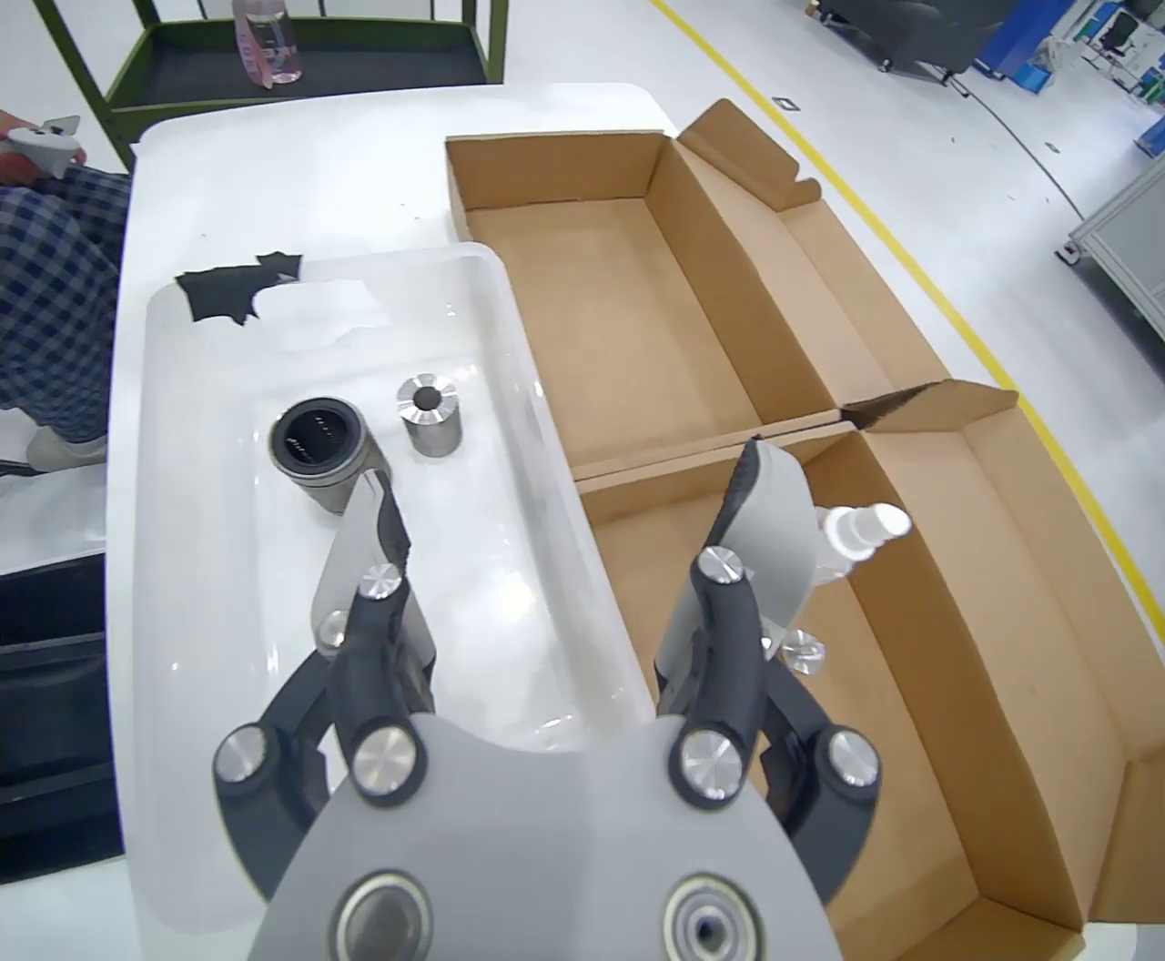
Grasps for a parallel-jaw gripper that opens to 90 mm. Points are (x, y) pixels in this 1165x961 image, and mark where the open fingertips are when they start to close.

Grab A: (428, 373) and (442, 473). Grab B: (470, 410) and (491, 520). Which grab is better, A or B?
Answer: A

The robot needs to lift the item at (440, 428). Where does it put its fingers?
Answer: [[391, 405], [467, 447]]

